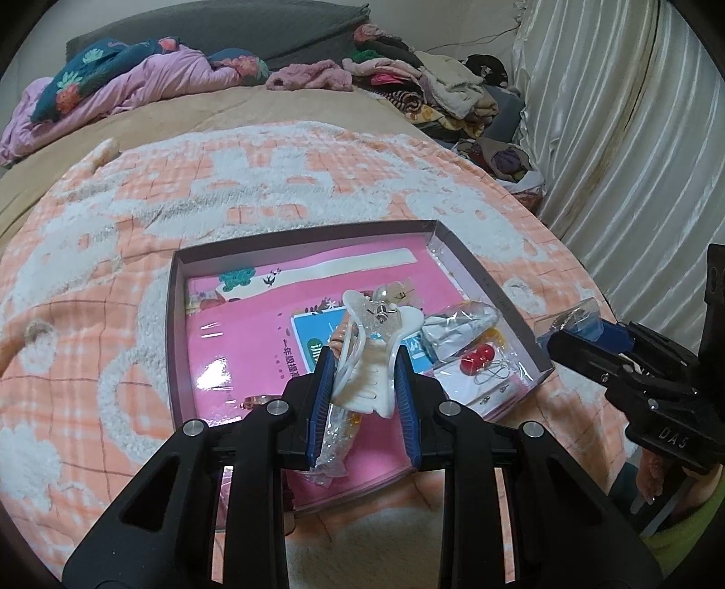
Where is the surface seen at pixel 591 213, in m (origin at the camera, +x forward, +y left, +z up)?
(1.056, -1.201, 0.398)

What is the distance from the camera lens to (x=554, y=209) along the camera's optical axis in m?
1.309

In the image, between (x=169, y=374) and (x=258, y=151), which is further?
(x=258, y=151)

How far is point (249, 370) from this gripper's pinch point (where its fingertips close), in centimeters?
11.1

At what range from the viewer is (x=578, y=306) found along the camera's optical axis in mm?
123

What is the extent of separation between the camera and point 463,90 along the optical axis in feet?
4.162

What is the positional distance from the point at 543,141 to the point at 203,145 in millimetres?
1813

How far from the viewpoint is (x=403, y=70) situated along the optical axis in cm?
118.6

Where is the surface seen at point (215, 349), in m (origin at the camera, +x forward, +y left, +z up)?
(0.199, 0.118, -0.049)

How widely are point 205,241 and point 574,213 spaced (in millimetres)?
1653

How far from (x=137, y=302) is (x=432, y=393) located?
0.862 ft

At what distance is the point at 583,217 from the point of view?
110.8 centimetres

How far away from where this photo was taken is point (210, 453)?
61mm

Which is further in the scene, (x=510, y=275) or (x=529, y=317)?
(x=510, y=275)

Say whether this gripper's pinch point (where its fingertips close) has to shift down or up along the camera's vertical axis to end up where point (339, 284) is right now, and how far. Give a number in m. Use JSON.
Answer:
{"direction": "up", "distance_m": 0.039}

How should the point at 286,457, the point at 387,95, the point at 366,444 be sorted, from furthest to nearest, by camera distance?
the point at 387,95, the point at 366,444, the point at 286,457

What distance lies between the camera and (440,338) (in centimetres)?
22.6

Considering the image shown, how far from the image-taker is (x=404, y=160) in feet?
1.846

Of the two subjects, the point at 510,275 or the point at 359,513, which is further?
the point at 510,275

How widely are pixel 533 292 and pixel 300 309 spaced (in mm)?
312

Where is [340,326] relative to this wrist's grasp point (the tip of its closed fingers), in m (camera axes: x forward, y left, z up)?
(0.094, 0.017, 0.005)

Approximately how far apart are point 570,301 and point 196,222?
0.539m

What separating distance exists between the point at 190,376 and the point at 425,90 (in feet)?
5.669

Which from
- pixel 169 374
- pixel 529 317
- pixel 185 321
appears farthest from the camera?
pixel 529 317

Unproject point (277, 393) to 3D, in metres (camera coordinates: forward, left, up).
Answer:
(0.189, 0.062, -0.077)

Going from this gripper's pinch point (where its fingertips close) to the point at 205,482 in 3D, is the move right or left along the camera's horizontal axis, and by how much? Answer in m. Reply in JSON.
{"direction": "left", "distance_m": 0.041}

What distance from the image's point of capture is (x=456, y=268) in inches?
12.60
